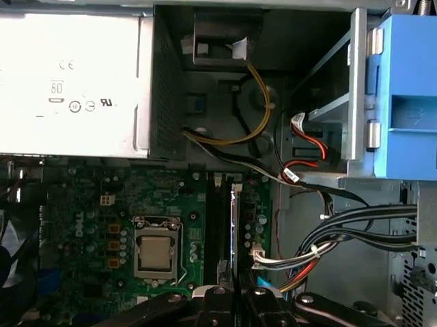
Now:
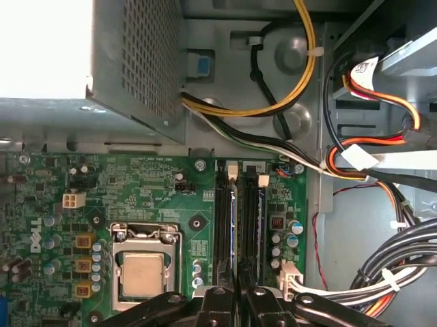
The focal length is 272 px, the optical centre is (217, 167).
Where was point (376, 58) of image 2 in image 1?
[304, 113]
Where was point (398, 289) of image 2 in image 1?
[319, 256]
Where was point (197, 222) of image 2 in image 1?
[194, 215]
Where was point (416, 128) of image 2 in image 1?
[323, 158]
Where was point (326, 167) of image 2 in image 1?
[281, 178]
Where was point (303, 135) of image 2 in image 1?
[269, 154]
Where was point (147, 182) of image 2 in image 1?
[158, 188]
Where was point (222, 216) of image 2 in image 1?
[211, 211]
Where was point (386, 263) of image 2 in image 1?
[314, 240]
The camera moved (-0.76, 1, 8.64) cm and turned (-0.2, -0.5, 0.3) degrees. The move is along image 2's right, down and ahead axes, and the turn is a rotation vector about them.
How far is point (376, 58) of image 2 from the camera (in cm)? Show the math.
Same point in image 1: (304, 113)
Lens distortion: small
Without the rotation = (304, 113) rotated by (0.2, 0.5, -0.3) degrees = (306, 111)
Disparity in x = 306 − 376 = -70 px
Pixels from centre = 306 − 217 = 89 px
Depth = (focal length × move right − pixels from centre × move ahead) / disparity = (272 × (-0.76) − 89 × 8.64) / (-70) = (-206.72 − 768.96) / (-70) = -975.68 / (-70) = 13.9 cm
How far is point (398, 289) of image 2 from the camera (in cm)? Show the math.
Same point in image 1: (319, 256)
Lens distortion: small
Without the rotation = (319, 256) rotated by (0.2, 0.5, -0.3) degrees = (322, 255)
Disparity in x = 322 − 398 = -76 px
Pixels from centre = 322 − 217 = 105 px
Depth = (focal length × move right − pixels from centre × move ahead) / disparity = (272 × (-0.76) − 105 × 8.64) / (-76) = (-206.72 − 907.2) / (-76) = -1113.92 / (-76) = 14.7 cm
